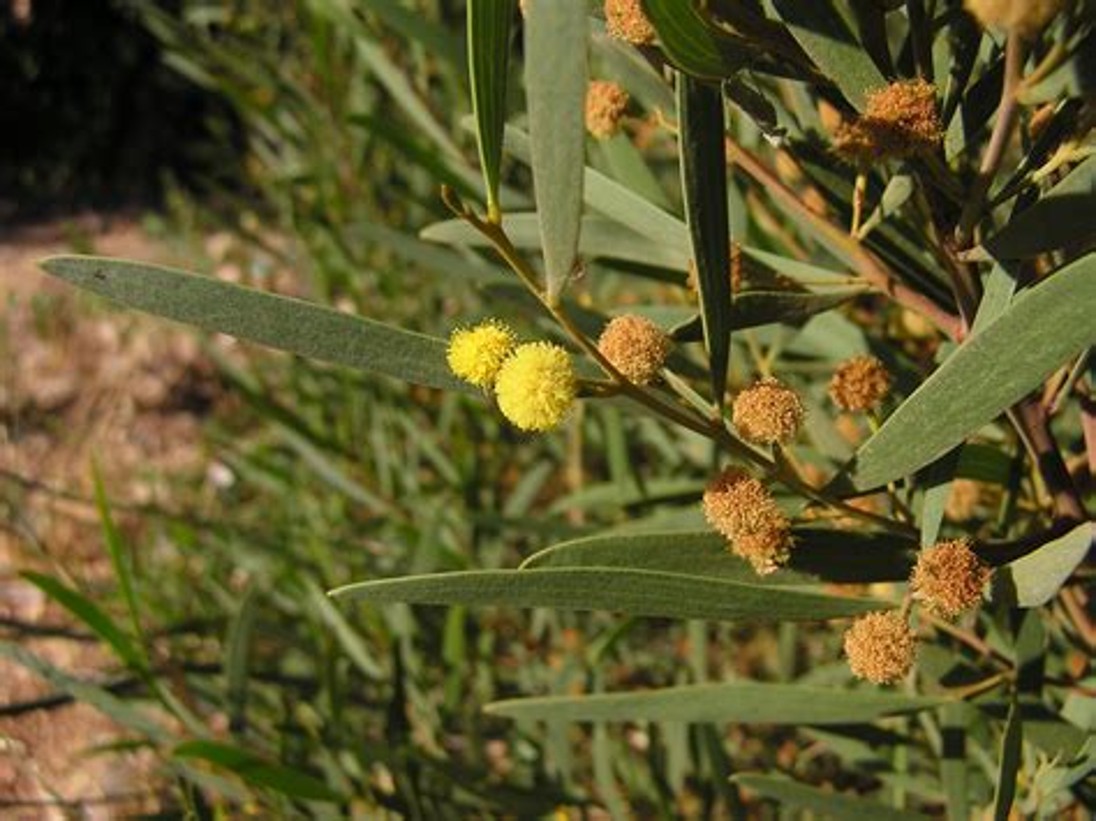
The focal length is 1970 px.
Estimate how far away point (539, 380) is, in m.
0.210
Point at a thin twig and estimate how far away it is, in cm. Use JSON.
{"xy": [845, 243], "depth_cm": 25.0}
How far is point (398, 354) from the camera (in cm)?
22.5
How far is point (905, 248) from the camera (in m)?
0.258
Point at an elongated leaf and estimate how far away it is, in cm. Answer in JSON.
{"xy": [613, 595], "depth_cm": 22.6}
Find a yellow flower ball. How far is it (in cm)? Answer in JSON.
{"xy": [537, 387], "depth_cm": 21.0}
